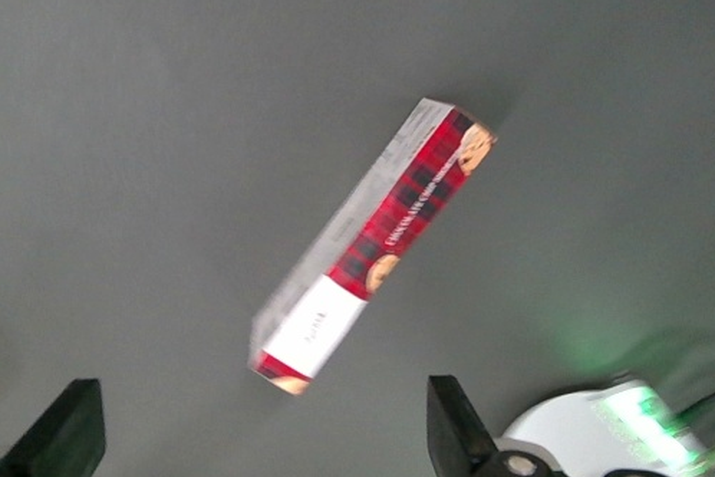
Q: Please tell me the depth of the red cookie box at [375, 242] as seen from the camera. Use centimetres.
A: 37.6
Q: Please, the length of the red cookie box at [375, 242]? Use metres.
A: 0.232
